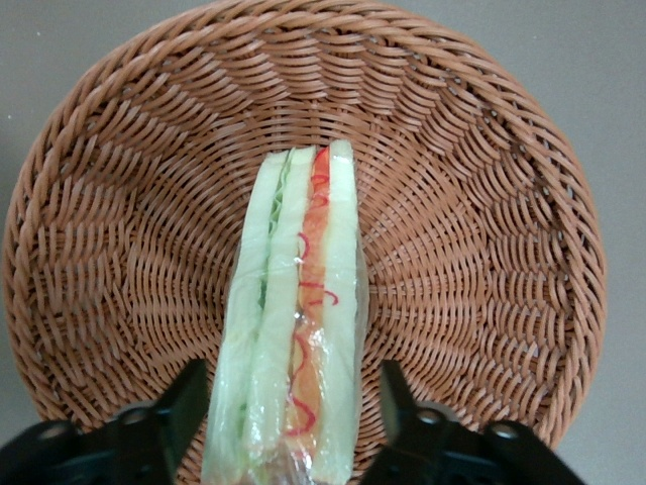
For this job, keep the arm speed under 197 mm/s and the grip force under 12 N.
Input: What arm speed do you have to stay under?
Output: 197 mm/s
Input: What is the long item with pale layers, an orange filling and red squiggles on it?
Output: A wrapped sandwich
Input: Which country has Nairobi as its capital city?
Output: Kenya
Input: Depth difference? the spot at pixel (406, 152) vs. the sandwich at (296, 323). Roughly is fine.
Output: 3 in
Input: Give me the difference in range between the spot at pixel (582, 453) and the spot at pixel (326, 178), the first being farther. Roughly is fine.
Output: 3 in
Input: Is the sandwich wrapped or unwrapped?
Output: It is wrapped in clear plastic.
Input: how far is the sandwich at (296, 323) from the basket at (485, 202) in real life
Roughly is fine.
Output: 5 in
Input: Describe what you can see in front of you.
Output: A sandwich in clear wrapping lies in a round brown wicker basket on a grey surface, with two black gripper fingers at the bottom edge.
